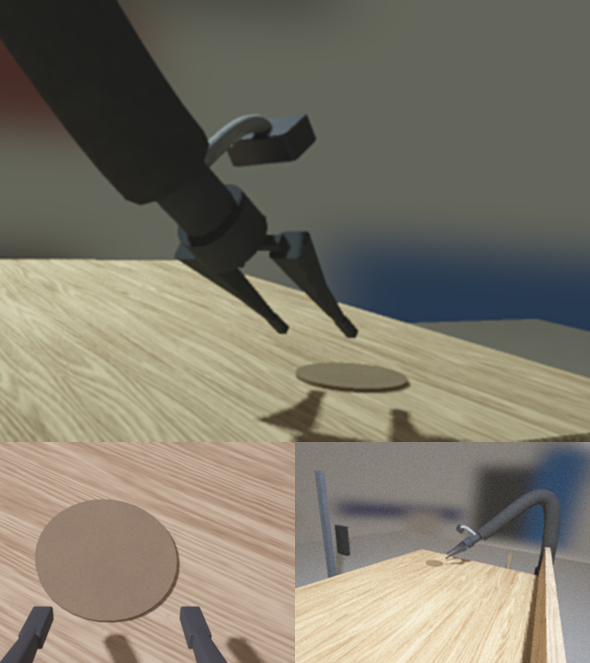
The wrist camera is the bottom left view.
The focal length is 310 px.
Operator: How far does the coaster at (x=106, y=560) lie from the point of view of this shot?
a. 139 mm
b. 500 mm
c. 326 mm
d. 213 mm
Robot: d.
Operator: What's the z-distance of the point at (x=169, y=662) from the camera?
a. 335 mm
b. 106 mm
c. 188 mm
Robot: c.
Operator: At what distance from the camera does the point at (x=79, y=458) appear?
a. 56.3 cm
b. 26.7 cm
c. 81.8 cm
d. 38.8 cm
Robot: b.
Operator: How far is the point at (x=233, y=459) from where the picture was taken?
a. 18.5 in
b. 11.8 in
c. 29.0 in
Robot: b.
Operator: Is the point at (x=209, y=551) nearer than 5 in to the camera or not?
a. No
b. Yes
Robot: a.
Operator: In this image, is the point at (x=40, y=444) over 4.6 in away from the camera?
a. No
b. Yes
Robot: b.
